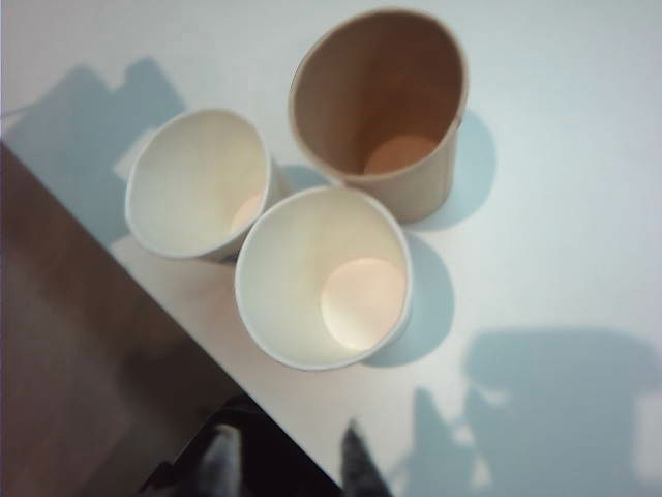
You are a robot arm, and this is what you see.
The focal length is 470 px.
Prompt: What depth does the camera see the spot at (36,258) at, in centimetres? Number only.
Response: 123.7

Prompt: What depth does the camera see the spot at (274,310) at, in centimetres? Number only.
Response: 21.5

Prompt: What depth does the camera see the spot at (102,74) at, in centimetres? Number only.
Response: 36.9

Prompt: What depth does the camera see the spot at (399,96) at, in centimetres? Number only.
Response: 24.4

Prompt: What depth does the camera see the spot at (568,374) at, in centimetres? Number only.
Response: 22.9

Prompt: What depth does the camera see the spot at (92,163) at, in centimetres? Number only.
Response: 35.0

